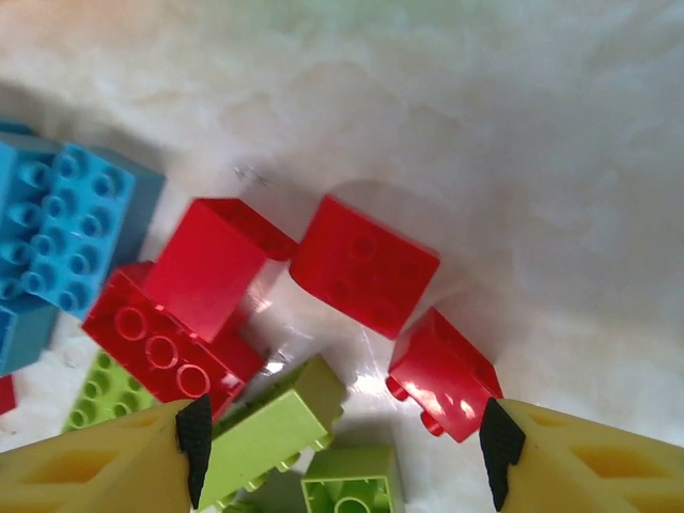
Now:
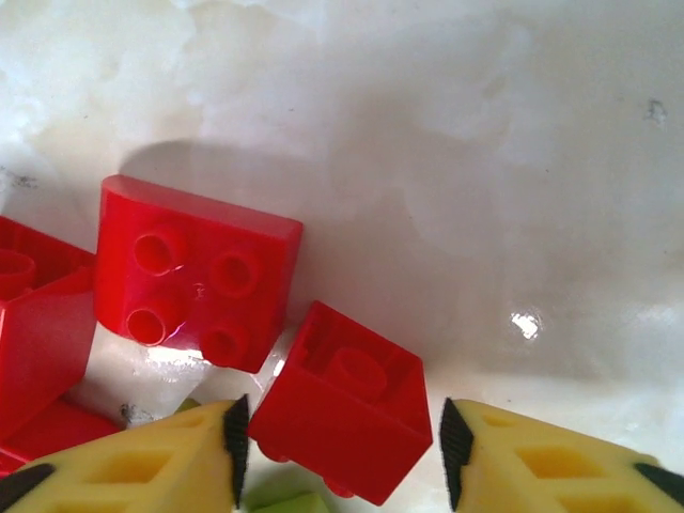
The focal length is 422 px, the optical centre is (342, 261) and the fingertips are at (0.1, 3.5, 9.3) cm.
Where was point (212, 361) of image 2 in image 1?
[369, 324]
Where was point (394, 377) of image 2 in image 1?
[480, 367]
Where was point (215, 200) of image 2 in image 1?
[386, 224]
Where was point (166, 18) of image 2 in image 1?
[392, 108]
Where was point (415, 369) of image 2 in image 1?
[490, 368]
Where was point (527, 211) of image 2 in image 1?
[591, 281]
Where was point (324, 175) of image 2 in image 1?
[463, 226]
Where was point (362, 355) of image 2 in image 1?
[462, 346]
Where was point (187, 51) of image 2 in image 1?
[399, 131]
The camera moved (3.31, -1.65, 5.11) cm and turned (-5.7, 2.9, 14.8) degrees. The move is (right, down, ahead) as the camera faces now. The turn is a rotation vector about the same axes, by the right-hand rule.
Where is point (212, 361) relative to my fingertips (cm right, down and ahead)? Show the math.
Match in image 1: (369, 324)
Lens distortion: small
With the camera's turn undone = (369, 324) rotated by (5.7, -2.9, -14.8) degrees = (357, 276)
Shift in x = 357 − 212 = 145 px
Pixels from centre = 357 − 342 = 15 px
Depth = (focal length × move right − pixels from centre × move ahead) ÷ shift = (422 × 3.31 − 15 × 5.11) ÷ 145 = (1396.82 − 76.65) ÷ 145 = 1320.17 ÷ 145 = 9.1 cm
Right of the camera = (x − centre x) × depth ÷ focal length = (212 − 342) × 9.1 ÷ 422 = -2.8 cm
Down from the camera = (y − centre y) × depth ÷ focal length = (361 − 261) × 9.1 ÷ 422 = 2.2 cm
Offset = (right, down, depth) − fingertips = (-2.8, 2.2, 9.1) − (0.1, 3.5, 9.3) = (-2.9, -1.3, -0.2) cm
Between the fingers? maybe
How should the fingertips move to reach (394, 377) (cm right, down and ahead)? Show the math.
Match in image 1: (480, 367)
Lens distortion: small
With the camera's turn undone = (480, 367) rotated by (5.7, -2.9, -14.8) degrees = (471, 288)
Shift in y = 288 − 377 = -89 px
Pixels from centre = 288 − 261 = 27 px
Depth = (focal length × move down − pixels from centre × move ahead) ÷ shift = (422 × (-1.65) − 27 × 5.11) ÷ (-89) = (-696.3 − 137.97) ÷ (-89) = -834.27 ÷ (-89) = 9.4 cm
Right of the camera = (x − centre x) × depth ÷ focal length = (394 − 342) × 9.4 ÷ 422 = 1.2 cm
Down from the camera = (y − centre y) × depth ÷ focal length = (377 − 261) × 9.4 ÷ 422 = 2.6 cm
Offset = (right, down, depth) − fingertips = (1.2, 2.6, 9.4) − (0.1, 3.5, 9.3) = (1.1, -0.9, 0.1) cm
Between the fingers? yes
